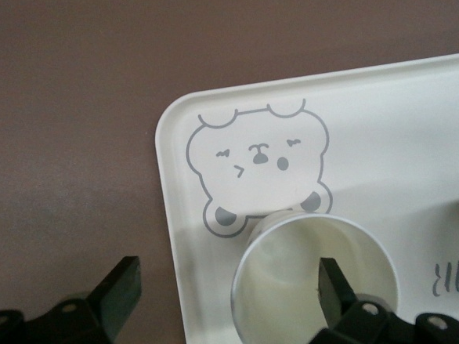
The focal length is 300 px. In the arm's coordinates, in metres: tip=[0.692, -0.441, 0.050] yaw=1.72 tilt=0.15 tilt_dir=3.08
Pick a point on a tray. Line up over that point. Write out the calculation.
Tray: at (388, 147)
Spot straight below the gripper: (229, 274)
Offset right in the picture ≈ 0.115 m
Offset up in the picture ≈ 0.073 m
Picture right, in the arm's axes = (cos(yaw), sin(yaw)) = (cos(1.72), sin(1.72)) = (-0.149, 0.989)
Picture up, in the arm's axes = (-sin(yaw), cos(yaw)) = (-0.989, -0.149)
Move = offset right · picture right + offset up · picture up = 0.115 · (-0.149, 0.989) + 0.073 · (-0.989, -0.149) = (-0.089, 0.103) m
New position = tip + move = (0.692, -0.441) + (-0.089, 0.103) = (0.603, -0.338) m
Length of the move = √((-0.089)² + 0.103²) = 0.136 m
Lined up already (within 0.02 m)? 0.136 ≥ 0.02, so no
